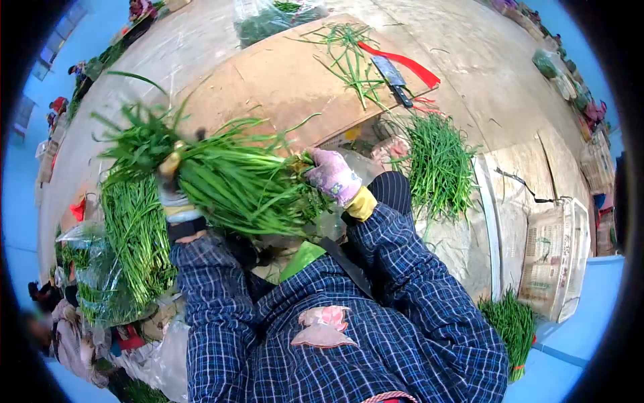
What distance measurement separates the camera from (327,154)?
1.133 ft

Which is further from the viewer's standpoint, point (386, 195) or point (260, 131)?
point (260, 131)

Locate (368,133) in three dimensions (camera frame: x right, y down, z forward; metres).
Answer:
(0.257, -0.343, 0.946)

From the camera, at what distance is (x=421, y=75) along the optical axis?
1.894 feet

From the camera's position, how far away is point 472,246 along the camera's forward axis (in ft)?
2.711

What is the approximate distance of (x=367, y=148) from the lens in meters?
0.933

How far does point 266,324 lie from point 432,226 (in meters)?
0.821

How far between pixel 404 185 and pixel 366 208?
0.599ft

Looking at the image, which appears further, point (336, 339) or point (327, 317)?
point (327, 317)

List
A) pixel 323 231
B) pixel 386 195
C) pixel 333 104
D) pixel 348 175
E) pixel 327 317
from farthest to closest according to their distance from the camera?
pixel 323 231 → pixel 333 104 → pixel 386 195 → pixel 348 175 → pixel 327 317

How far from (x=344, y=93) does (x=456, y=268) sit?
938 mm

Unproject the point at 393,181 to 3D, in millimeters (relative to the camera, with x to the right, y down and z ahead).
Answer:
(183, -52, 463)

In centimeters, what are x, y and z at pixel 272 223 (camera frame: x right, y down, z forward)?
(-8.1, 3.6, 37.4)

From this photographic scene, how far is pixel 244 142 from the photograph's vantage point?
15.20 inches

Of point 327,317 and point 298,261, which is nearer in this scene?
point 327,317

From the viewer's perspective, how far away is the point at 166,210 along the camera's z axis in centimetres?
26.8

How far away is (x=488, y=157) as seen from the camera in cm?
85.1

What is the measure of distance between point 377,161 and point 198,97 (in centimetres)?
82.1

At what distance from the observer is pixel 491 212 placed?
2.768 ft

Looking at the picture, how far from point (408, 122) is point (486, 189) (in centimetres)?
58.4

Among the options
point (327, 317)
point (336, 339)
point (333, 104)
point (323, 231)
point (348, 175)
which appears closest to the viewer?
point (336, 339)

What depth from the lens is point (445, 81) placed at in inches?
40.48

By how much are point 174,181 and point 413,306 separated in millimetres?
415
